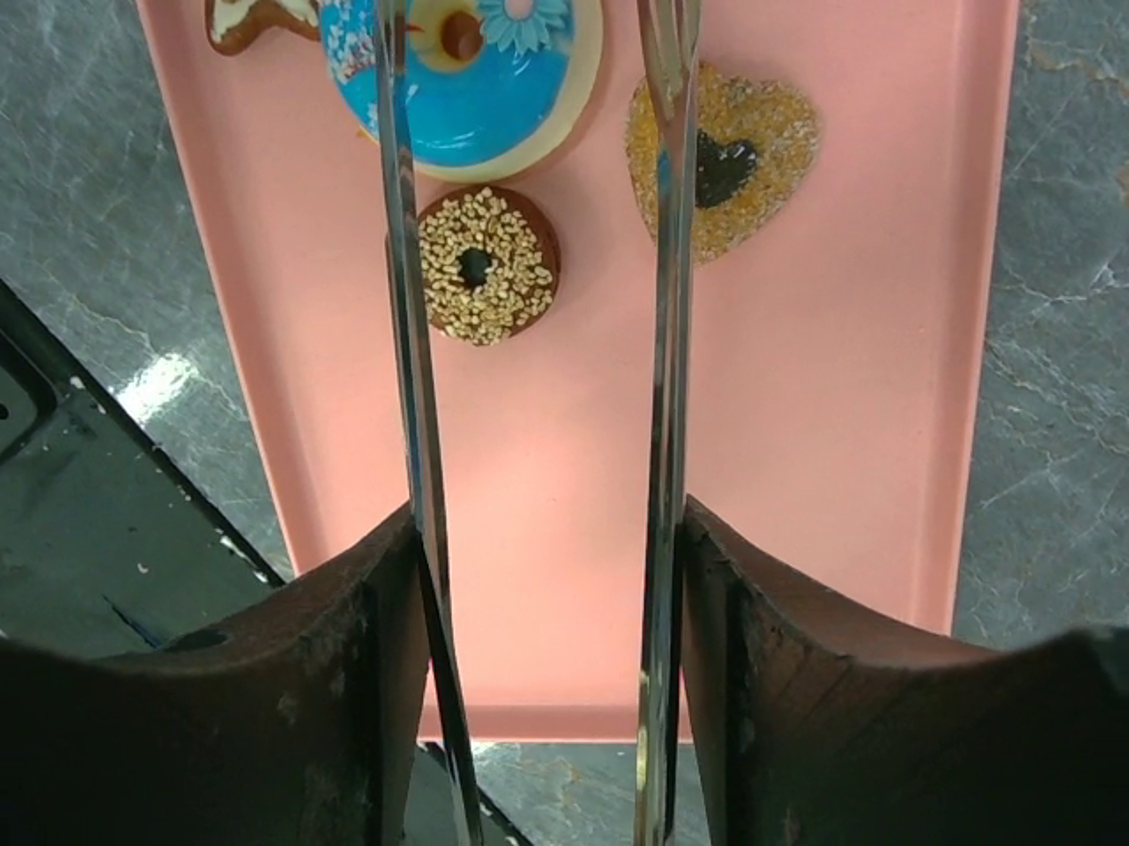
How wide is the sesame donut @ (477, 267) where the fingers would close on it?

approx. 3.8cm

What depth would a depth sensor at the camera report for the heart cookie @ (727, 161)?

approx. 18.1cm

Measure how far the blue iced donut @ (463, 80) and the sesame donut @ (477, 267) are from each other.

approx. 4.8cm

